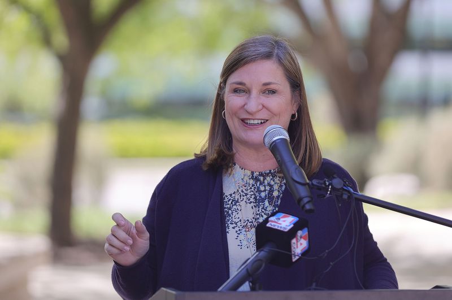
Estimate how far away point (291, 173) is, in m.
5.04
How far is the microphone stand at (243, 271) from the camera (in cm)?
500.5
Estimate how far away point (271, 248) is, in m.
5.04
